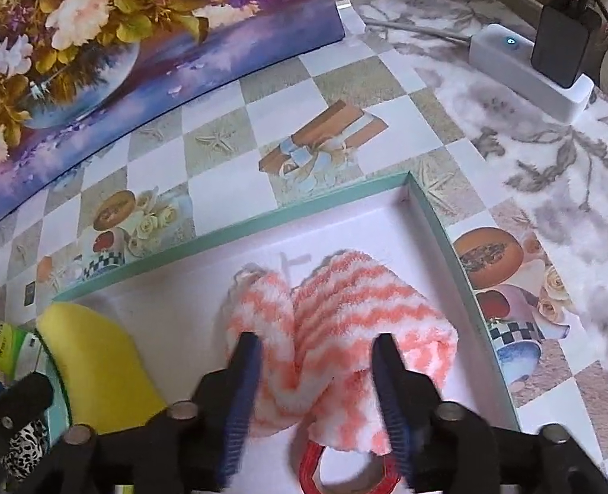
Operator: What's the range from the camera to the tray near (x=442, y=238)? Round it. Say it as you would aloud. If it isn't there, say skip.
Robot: Eight inches
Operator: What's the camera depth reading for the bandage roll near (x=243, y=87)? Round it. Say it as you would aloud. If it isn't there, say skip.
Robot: skip
